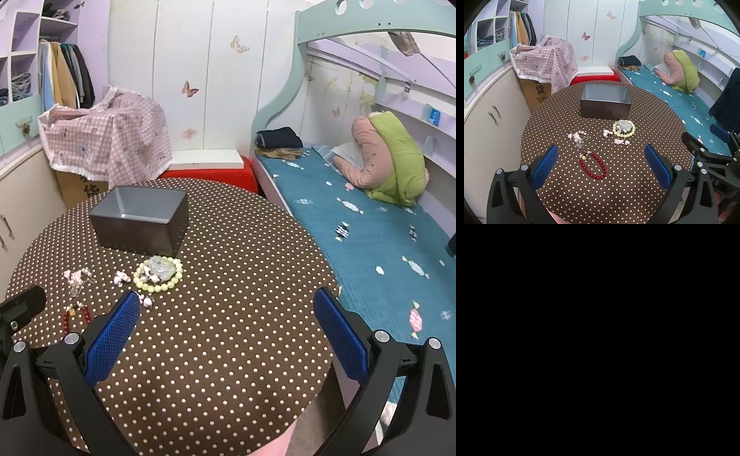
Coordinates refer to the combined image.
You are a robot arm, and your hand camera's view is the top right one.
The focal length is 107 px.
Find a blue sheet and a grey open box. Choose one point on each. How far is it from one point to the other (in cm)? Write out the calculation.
Blue sheet: at (679, 103), depth ≈ 99.5 cm
Grey open box: at (605, 103), depth ≈ 29.5 cm
Difference in the image plane ≈ 89.1 cm
Depth difference = 99.5 - 29.5 = 70.0 cm
Straight-line distance = √(difference in the image plane² + depth difference²) = √(89.1² + 70.0²) = 113.3 cm
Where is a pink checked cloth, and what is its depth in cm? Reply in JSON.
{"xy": [545, 64], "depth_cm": 74.5}
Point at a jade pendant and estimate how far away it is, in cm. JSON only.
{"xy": [625, 124], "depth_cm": 30.9}
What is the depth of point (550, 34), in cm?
106.8
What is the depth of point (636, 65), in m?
1.47
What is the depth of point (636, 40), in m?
1.37
